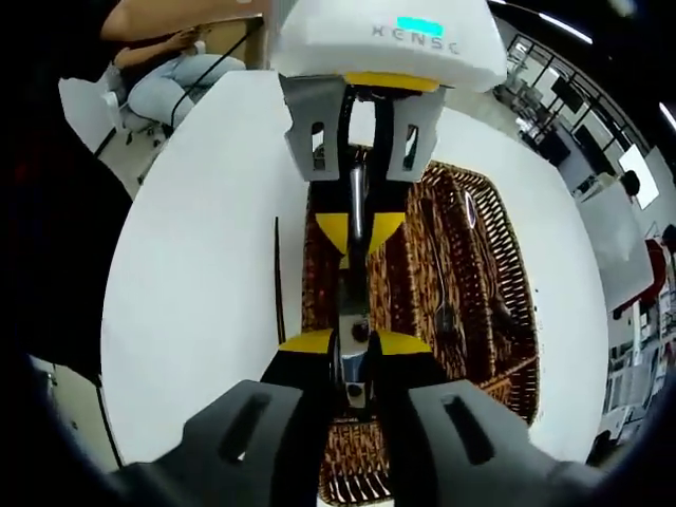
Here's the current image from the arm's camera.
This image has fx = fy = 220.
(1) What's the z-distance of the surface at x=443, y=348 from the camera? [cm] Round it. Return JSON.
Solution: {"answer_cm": 20}
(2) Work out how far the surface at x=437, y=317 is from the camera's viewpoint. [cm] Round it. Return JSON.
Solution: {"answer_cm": 21}
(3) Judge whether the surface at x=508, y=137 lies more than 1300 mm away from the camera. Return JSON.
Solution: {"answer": false}
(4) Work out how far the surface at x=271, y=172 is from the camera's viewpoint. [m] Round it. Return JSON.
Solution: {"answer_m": 0.25}
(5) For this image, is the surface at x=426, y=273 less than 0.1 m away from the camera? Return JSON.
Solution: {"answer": false}
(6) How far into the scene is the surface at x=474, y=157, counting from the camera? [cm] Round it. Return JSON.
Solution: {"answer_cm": 38}
